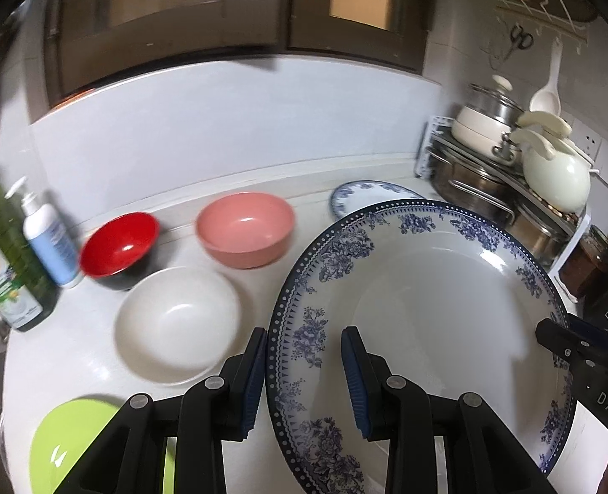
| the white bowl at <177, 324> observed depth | 0.235 metres. |
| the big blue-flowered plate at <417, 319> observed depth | 0.133 metres. |
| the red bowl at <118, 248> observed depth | 0.281 metres. |
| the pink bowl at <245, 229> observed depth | 0.337 metres. |
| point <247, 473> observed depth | 0.141 metres. |
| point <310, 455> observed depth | 0.075 metres. |
